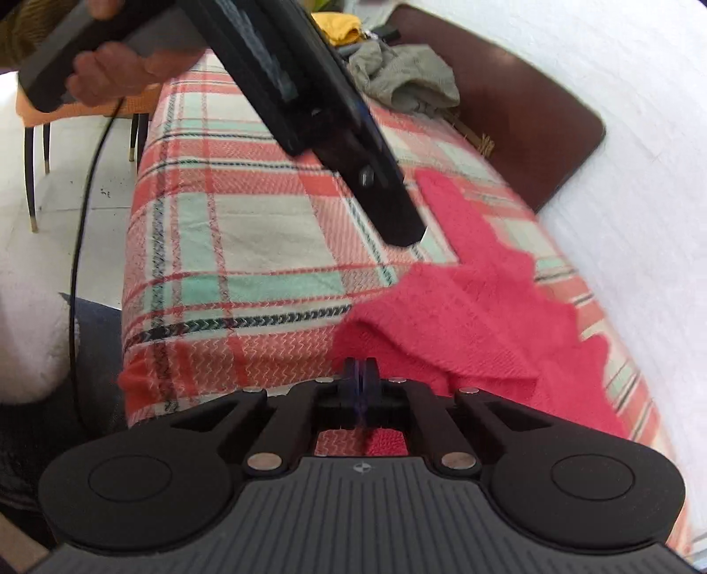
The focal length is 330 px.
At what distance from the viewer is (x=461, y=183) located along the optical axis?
47.2 centimetres

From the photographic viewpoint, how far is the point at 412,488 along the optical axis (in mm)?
48

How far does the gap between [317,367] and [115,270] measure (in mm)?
904

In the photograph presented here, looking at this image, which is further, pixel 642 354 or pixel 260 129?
pixel 642 354

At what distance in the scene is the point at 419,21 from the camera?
768 millimetres

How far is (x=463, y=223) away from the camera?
36.5 cm

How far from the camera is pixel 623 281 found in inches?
17.90

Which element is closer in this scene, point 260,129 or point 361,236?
point 361,236

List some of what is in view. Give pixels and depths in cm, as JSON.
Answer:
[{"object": "dark brown headboard", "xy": [522, 114], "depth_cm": 57.6}, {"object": "grey-green cloth", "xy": [406, 79], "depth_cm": 51.9}, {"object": "yellow cloth", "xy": [337, 26], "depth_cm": 74.7}]

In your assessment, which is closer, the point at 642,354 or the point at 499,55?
the point at 642,354

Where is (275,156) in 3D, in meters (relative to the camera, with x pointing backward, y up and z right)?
(-0.290, 0.122, -0.083)

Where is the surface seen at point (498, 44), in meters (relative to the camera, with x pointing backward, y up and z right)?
(-0.596, 0.588, 0.330)

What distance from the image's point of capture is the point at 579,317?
383 mm

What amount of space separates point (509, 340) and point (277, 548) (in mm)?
217

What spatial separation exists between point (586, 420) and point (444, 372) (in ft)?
0.581

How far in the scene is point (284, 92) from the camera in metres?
0.072

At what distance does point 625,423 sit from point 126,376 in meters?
0.481

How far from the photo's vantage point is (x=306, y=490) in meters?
0.047
